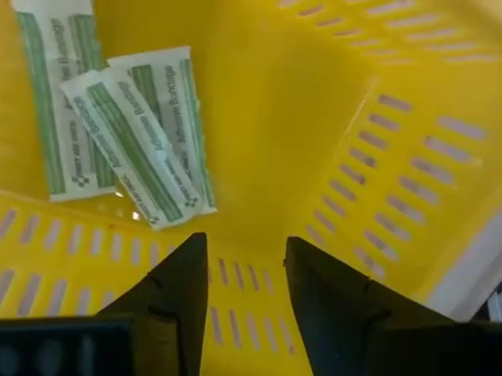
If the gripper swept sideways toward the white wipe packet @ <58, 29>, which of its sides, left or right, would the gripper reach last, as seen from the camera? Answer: Left
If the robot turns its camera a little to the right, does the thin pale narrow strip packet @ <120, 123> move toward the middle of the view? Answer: No
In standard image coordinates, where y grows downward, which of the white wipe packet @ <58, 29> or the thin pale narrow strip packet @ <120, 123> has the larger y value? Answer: The thin pale narrow strip packet
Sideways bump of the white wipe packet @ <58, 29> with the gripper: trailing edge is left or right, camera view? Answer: Right
